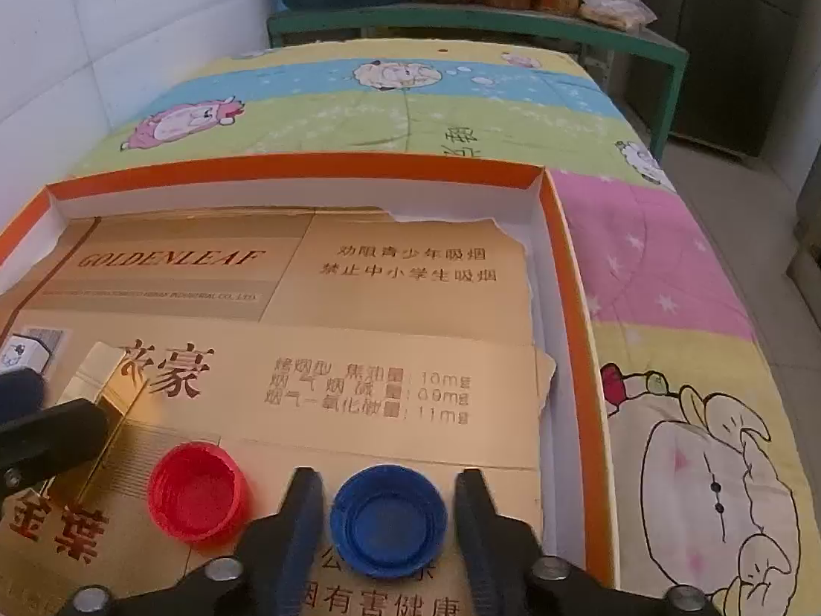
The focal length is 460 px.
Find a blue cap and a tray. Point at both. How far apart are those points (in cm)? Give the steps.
Blue cap: pixel (390, 521), depth ≈ 11.7 cm
Tray: pixel (579, 329), depth ≈ 13.4 cm
Offset in the image plane ≈ 7.9 cm
Depth offset = 13.4 - 11.7 = 1.7 cm
Total distance = √(offset in the image plane² + depth offset²) = √(7.9² + 1.7²) = 8.1 cm
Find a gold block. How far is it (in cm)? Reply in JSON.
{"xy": [103, 385], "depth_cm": 13.4}
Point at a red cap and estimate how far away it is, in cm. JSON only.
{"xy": [198, 498], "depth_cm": 12.5}
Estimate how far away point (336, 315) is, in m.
0.17
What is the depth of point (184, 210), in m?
0.23
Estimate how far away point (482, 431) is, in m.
0.14
